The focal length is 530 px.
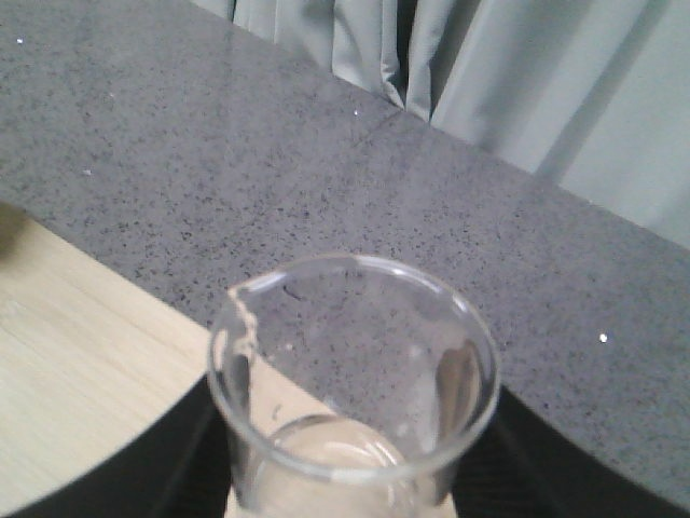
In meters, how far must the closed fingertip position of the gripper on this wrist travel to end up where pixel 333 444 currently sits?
0.023

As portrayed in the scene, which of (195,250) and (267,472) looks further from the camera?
(195,250)

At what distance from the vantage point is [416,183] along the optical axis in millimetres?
404

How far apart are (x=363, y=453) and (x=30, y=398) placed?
5.13 inches

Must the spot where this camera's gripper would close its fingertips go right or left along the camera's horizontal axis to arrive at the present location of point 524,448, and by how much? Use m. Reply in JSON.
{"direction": "right", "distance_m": 0.025}

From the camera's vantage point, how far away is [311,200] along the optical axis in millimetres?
353

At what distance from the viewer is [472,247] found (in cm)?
36.2

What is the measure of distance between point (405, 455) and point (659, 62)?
1.358 ft

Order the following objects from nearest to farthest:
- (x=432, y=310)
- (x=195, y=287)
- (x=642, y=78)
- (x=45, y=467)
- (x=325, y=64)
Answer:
(x=432, y=310)
(x=45, y=467)
(x=195, y=287)
(x=642, y=78)
(x=325, y=64)

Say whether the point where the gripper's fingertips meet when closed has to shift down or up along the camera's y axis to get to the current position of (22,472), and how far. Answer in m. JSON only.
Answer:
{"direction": "down", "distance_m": 0.040}

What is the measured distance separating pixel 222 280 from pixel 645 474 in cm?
23.0

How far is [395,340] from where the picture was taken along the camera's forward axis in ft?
0.369

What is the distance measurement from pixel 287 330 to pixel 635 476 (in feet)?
0.751

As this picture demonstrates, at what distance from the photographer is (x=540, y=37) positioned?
42.5 centimetres

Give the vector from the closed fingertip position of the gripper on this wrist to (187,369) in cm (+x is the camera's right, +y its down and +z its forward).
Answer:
(-6.6, 1.7, 9.6)

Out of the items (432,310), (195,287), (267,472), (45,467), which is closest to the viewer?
(267,472)

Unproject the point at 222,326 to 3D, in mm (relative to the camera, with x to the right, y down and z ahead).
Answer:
(-23, 14, 97)

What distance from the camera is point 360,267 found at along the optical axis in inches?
4.15

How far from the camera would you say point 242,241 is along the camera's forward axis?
305mm

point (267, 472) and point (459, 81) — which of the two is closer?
point (267, 472)

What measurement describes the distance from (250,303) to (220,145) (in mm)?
292

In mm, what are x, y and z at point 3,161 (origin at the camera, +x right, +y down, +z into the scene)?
(-195, -49, 301)

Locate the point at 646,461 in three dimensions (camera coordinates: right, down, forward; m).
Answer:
(0.147, 0.106, 0.264)

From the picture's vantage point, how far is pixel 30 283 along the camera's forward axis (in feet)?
0.736

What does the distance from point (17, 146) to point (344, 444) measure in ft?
0.940

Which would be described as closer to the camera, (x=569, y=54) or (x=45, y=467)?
(x=45, y=467)

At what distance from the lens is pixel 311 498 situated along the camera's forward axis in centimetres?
7.7
